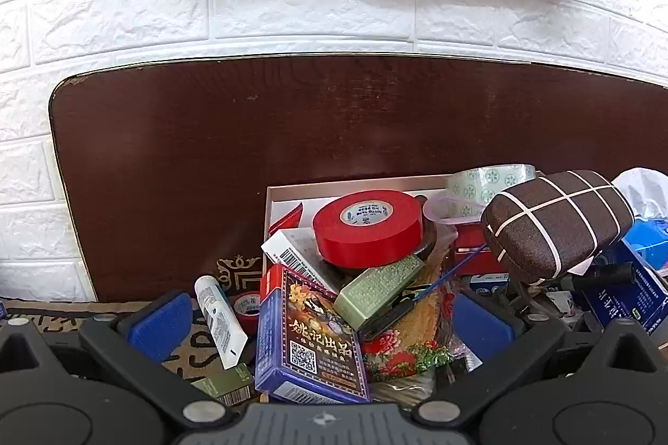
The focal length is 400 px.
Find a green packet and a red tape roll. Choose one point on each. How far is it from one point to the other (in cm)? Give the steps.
Green packet: pixel (378, 291), depth ≈ 22.8 cm
Red tape roll: pixel (368, 224), depth ≈ 24.9 cm
Offset in the image plane ≈ 3.8 cm
Depth offset = 24.9 − 22.8 = 2.1 cm
Distance = √(offset in the image plane² + depth offset²) = √(3.8² + 2.1²) = 4.3 cm
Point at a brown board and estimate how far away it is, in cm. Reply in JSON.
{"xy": [365, 133], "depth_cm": 37.4}
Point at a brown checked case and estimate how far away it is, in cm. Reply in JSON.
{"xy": [558, 224], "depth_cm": 18.9}
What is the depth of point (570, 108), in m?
0.39
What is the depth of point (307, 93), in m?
0.35
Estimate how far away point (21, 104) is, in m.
0.32
